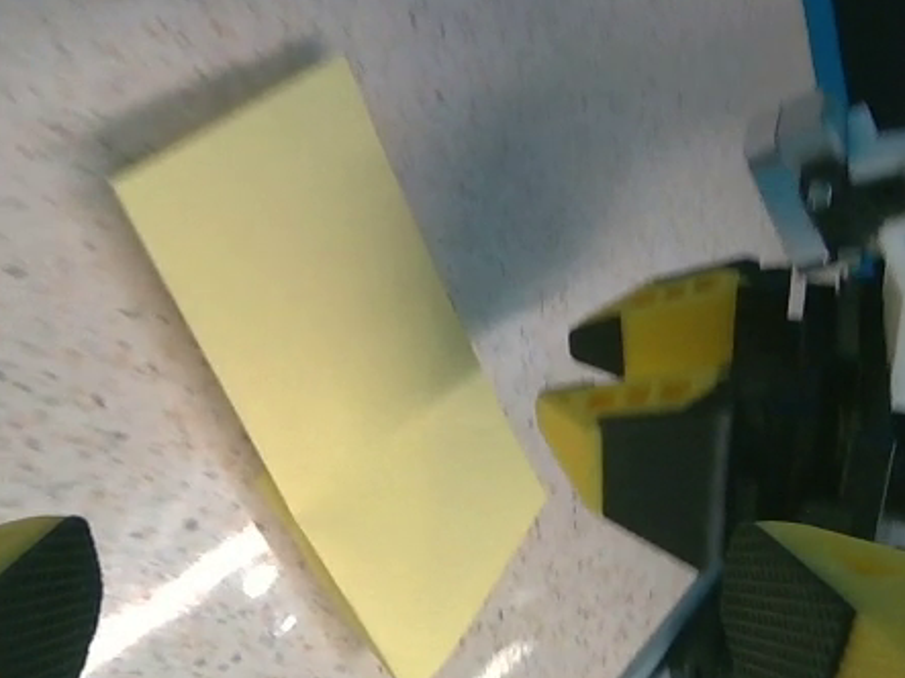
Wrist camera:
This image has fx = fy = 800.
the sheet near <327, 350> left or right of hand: Left
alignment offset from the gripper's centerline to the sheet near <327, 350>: Left: 2.7 centimetres, down: 7.0 centimetres
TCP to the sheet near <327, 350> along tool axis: 15.2 centimetres
